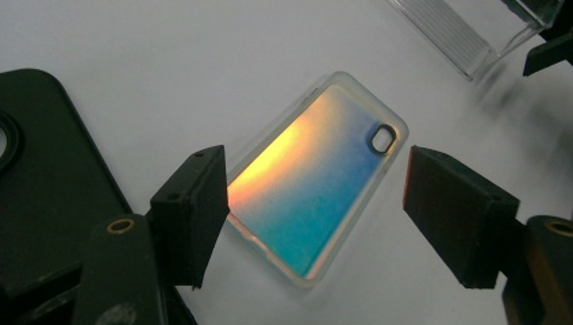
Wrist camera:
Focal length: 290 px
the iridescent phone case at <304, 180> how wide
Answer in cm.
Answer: 7.8 centimetres
